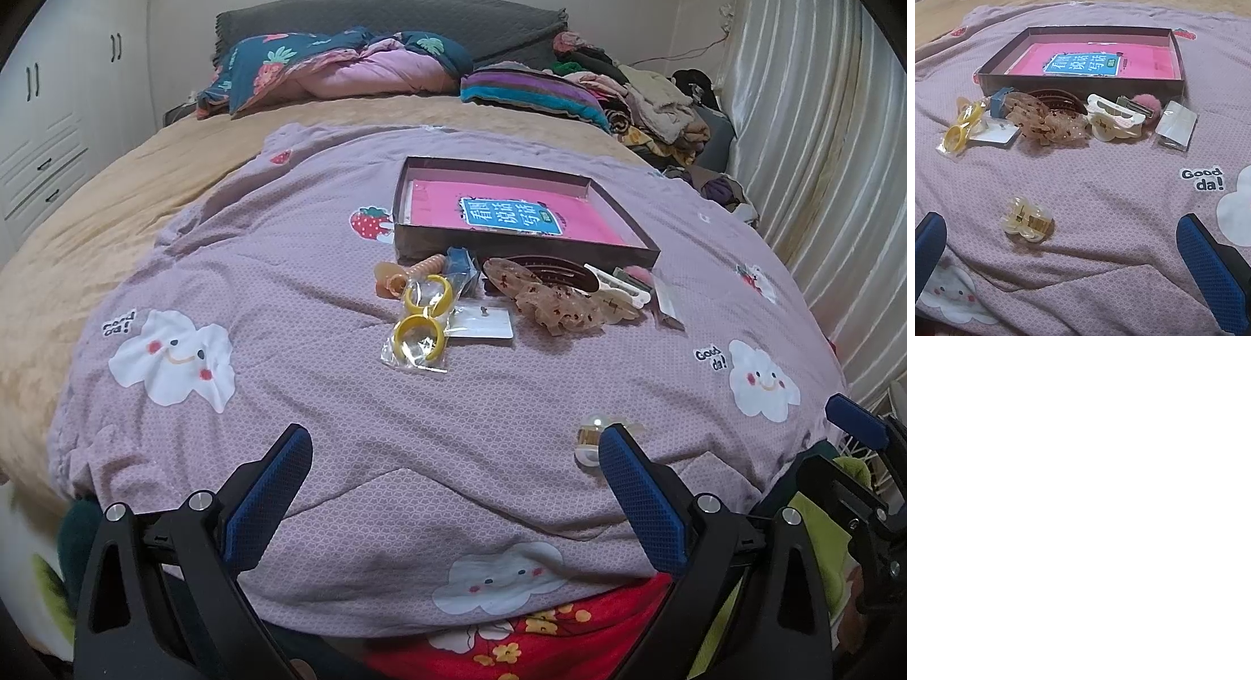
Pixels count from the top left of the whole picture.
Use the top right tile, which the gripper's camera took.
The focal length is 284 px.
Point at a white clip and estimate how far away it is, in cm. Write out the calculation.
Pixel: (1112, 118)
Opposite edges: (1087, 113), (1141, 135)
Apparent span = √((1141 − 1087)² + (135 − 113)²) = 58 px
Real span ≈ 6.7 cm
Distance from the camera = focal length × real span ÷ apparent span = 284 × 6.7 ÷ 58 = 32.8 cm
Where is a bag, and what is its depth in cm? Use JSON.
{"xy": [958, 134], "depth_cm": 34.3}
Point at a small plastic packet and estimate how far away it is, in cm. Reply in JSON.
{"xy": [1175, 122], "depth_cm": 31.4}
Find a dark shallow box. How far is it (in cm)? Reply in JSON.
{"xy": [1174, 86], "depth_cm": 34.4}
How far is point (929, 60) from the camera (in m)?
0.555
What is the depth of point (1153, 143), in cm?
31.0
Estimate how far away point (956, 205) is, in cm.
27.1
